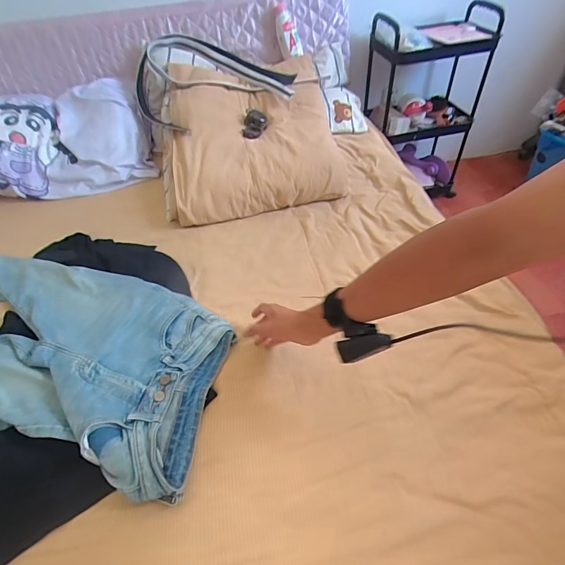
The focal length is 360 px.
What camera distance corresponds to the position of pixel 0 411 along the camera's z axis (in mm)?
555

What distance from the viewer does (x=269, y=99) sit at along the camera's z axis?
1010mm

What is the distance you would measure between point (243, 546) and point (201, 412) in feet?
0.605

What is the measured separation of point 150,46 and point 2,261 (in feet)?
2.379

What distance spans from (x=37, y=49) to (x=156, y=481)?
3.958 feet

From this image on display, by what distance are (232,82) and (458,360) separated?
0.958 m

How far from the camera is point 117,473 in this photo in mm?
477

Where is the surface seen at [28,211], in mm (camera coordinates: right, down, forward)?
(-636, -178, 909)

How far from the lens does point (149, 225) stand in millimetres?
890

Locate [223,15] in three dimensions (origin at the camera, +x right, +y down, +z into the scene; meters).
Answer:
(-0.175, -0.794, 1.080)

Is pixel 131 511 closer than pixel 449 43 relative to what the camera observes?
Yes

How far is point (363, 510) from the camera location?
472 millimetres

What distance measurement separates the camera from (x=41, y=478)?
499mm

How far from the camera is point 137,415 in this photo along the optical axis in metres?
0.537

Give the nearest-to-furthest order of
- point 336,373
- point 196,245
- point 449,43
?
point 336,373 < point 196,245 < point 449,43

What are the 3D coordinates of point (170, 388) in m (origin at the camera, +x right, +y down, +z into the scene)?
(-0.180, 0.170, 0.581)

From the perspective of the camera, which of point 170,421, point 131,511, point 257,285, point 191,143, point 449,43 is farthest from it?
point 449,43

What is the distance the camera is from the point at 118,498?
48.9 cm

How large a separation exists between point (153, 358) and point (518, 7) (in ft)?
4.737

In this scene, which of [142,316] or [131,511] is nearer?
[131,511]

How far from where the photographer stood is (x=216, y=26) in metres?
1.093

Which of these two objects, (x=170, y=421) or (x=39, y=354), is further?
(x=39, y=354)

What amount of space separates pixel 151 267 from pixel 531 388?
2.390ft
